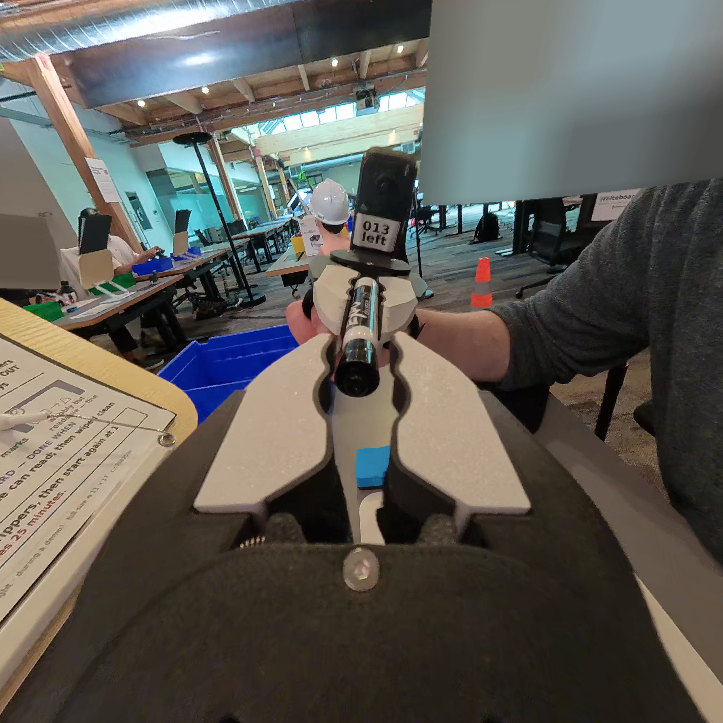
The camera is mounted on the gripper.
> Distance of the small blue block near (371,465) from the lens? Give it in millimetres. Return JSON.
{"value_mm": 373}
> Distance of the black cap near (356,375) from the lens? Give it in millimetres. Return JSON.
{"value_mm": 124}
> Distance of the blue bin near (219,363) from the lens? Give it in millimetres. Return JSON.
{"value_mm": 656}
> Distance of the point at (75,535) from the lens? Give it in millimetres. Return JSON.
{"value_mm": 173}
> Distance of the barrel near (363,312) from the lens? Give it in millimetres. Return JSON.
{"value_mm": 162}
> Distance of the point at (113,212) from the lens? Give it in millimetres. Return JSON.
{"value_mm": 3569}
